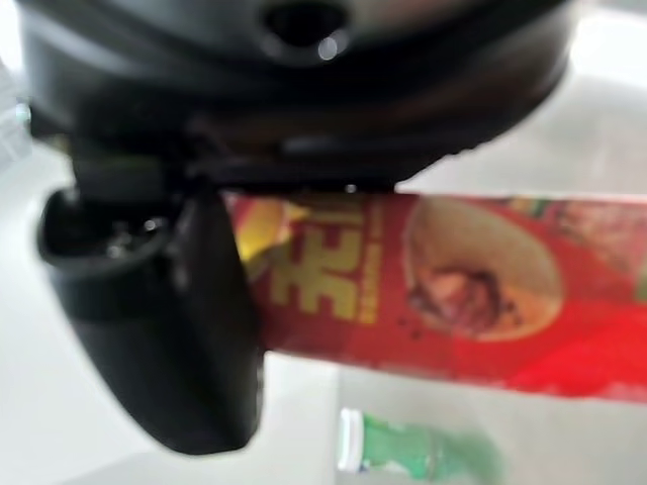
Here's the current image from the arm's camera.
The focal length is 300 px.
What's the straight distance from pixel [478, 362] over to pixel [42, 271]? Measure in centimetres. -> Going straight from pixel [478, 362] to pixel [42, 271] covers 9 cm.
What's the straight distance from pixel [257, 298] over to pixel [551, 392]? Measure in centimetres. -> Going straight from pixel [257, 298] to pixel [551, 392] covers 7 cm.
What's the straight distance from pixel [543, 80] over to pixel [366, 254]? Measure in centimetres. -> Going straight from pixel [543, 80] to pixel [366, 254] covers 5 cm.
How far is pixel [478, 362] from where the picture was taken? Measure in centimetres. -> The z-distance from the camera to pixel [478, 362] is 7 cm.
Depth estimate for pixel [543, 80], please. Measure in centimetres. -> The estimated depth of pixel [543, 80] from the camera is 5 cm.
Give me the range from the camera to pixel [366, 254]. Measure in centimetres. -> Relative to the camera, pixel [366, 254] sits at a depth of 8 cm.
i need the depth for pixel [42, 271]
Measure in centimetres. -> The range from the camera to pixel [42, 271] is 5 cm.
